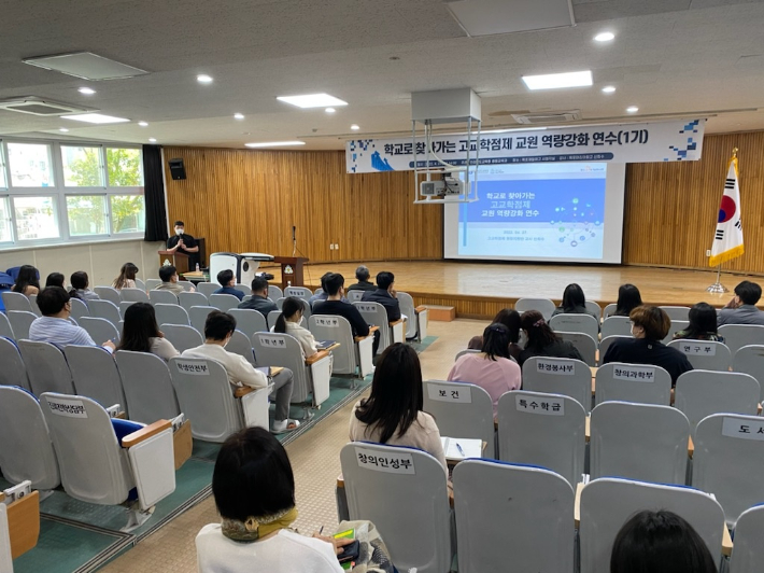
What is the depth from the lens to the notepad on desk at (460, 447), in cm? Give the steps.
Opposite edges: (443, 447), (483, 449)
True size across the line of sight ≈ 19.1 cm
Apparent size = √((483 - 443)² + (449 - 447)²) = 40 px
Focal length ≈ 550 px
Depth = focal length × true size / apparent size = 550 × 19.1 / 40 = 262.6 cm
